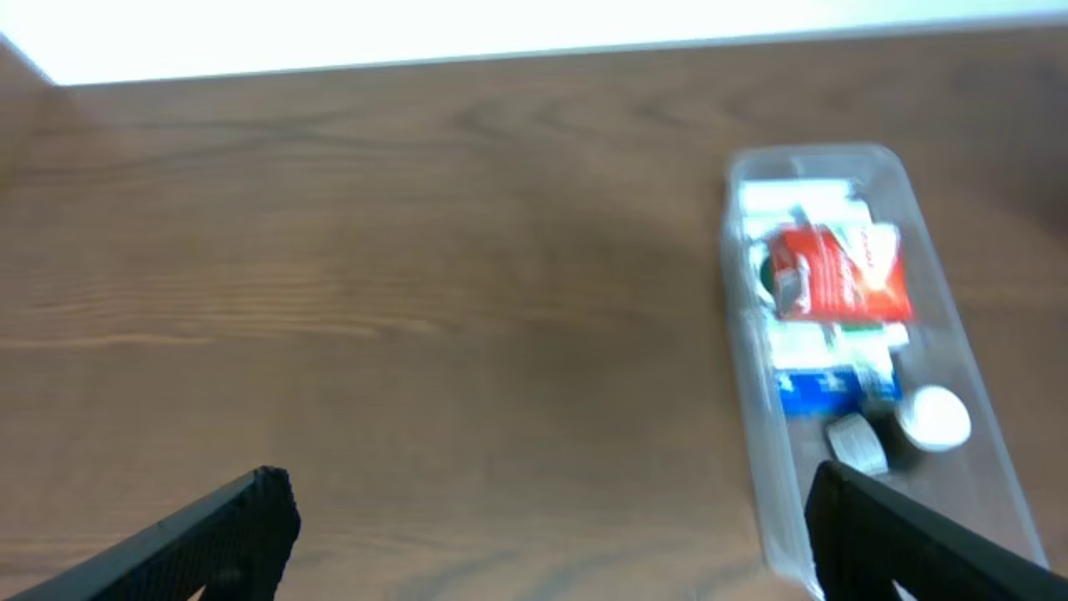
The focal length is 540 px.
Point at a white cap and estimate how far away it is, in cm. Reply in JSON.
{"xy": [931, 414], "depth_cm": 31.7}
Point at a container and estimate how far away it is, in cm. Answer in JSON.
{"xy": [962, 483], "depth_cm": 40.5}
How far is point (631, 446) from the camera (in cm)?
43.5
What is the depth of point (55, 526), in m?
0.437
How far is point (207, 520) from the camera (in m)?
0.077
